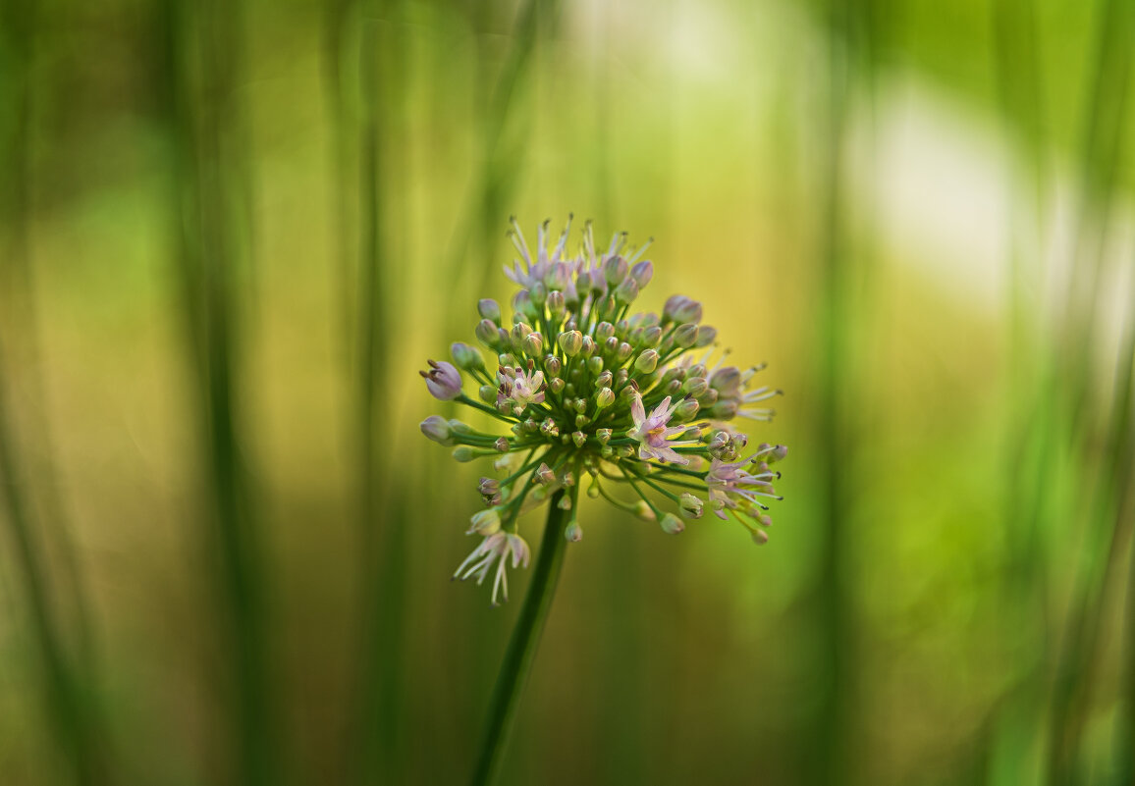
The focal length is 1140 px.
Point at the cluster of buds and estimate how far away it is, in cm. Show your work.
Pixel: (602, 404)
Edges: (456, 346), (779, 475)
Apparent size = √((779 − 456)² + (475 − 346)²) = 348 px
Physical size ≈ 4.0 cm
Distance from the camera = focal length × physical size ÷ apparent size = 1140 × 4.0 ÷ 348 = 13.1 cm
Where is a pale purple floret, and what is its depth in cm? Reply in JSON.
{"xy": [736, 485], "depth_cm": 12.9}
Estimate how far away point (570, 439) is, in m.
0.125
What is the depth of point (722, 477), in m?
0.125
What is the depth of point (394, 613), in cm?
16.4
